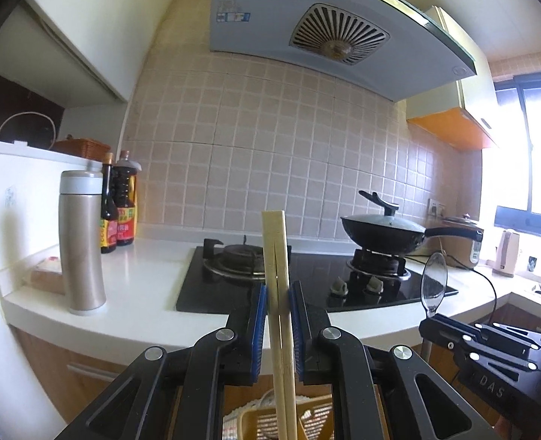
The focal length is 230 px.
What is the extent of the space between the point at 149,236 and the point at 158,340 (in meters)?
0.61

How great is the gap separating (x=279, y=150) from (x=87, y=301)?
776mm

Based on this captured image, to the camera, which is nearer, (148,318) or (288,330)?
(288,330)

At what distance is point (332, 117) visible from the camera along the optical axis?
2.883ft

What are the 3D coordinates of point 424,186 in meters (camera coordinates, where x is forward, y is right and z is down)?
(1.027, 0.814, -0.189)

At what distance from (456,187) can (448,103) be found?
64.8 centimetres

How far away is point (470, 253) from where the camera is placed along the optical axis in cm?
78.3

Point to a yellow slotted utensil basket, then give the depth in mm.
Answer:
(264, 431), 123 mm

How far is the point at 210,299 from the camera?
0.38 meters

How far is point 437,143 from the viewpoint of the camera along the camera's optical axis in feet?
3.37

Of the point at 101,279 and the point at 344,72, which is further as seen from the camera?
the point at 344,72

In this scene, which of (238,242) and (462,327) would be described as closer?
(462,327)

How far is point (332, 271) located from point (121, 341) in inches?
21.62

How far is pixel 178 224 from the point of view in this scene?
2.614ft

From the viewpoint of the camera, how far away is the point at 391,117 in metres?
0.94

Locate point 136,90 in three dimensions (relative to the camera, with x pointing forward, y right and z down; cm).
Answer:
(69.2, -52.7, -51.6)

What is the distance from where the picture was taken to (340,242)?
935mm

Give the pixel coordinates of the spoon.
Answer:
(433, 281)

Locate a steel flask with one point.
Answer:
(80, 243)

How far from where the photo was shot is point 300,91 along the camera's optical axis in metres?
0.84
